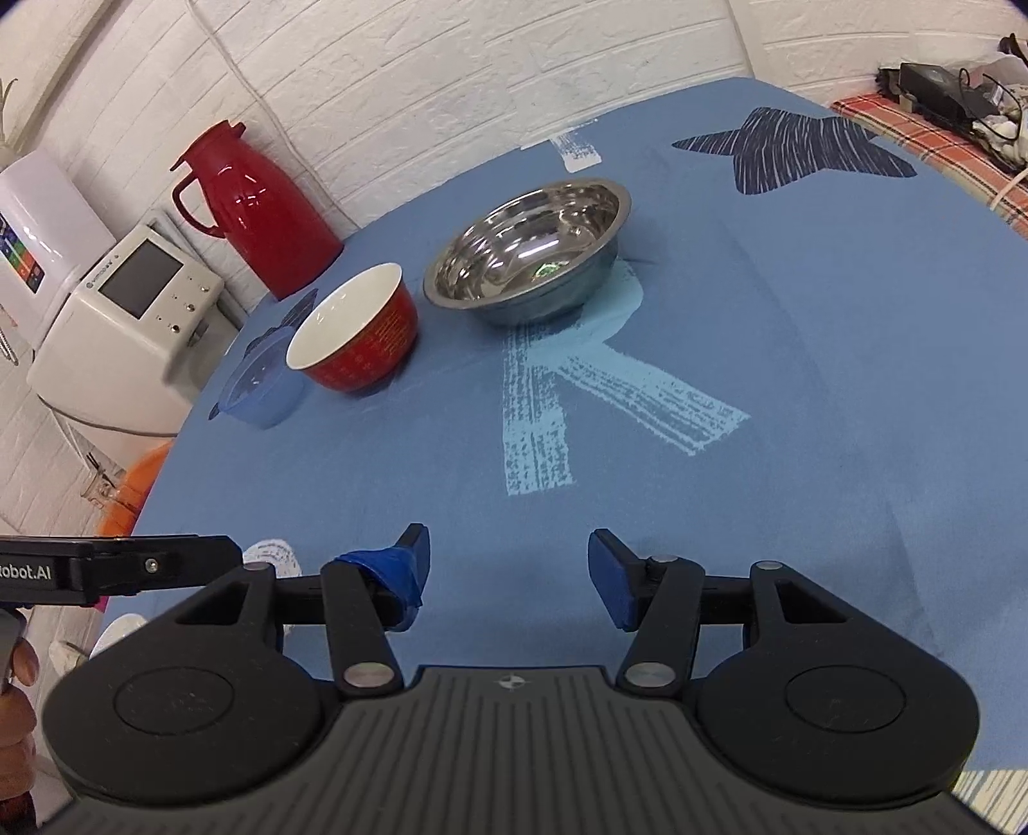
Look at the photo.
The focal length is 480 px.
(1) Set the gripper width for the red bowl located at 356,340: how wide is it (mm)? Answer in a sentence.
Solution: In reality, the red bowl located at 356,340 is 92 millimetres wide.
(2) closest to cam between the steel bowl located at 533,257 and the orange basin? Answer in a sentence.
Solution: Depth-wise, of the steel bowl located at 533,257 and the orange basin, the nearer is the steel bowl.
